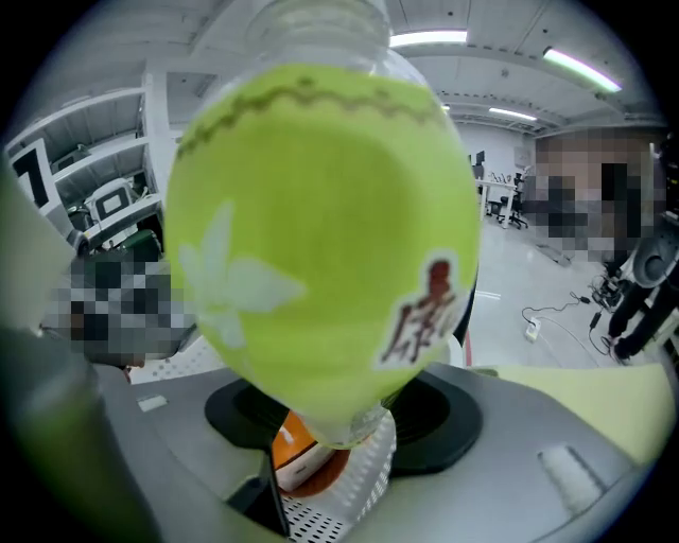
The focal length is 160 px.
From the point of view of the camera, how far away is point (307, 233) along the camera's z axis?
0.204ft

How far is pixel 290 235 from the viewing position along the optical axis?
62 mm

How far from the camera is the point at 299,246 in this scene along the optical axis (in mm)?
63
